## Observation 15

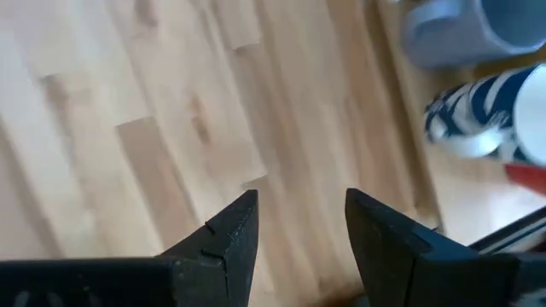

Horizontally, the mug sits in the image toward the right.
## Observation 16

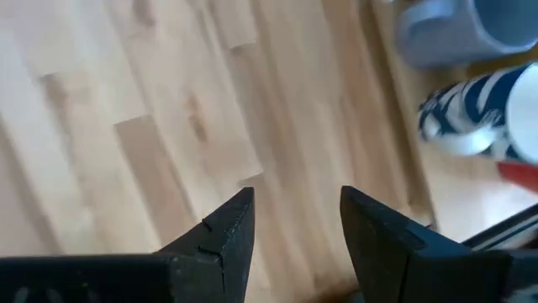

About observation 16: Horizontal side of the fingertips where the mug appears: right
